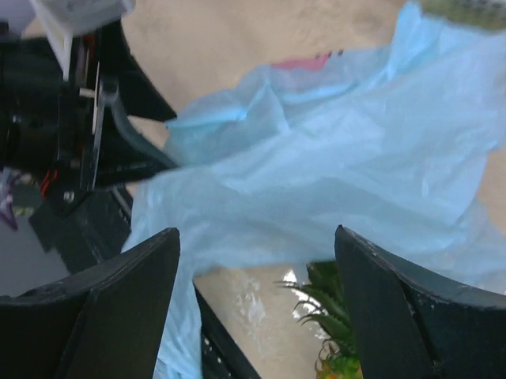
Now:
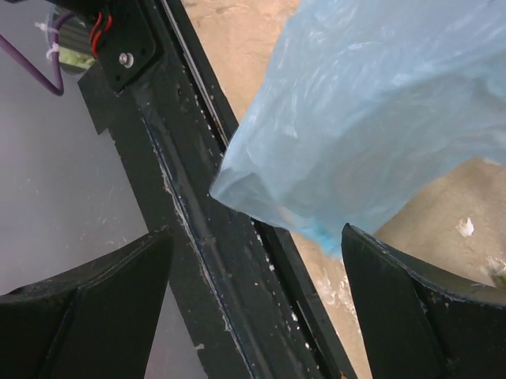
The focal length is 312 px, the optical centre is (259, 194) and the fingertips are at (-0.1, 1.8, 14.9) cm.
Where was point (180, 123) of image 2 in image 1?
[110, 229]
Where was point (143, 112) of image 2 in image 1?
[83, 229]
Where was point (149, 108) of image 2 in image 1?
[87, 225]
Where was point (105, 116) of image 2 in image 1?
[52, 238]
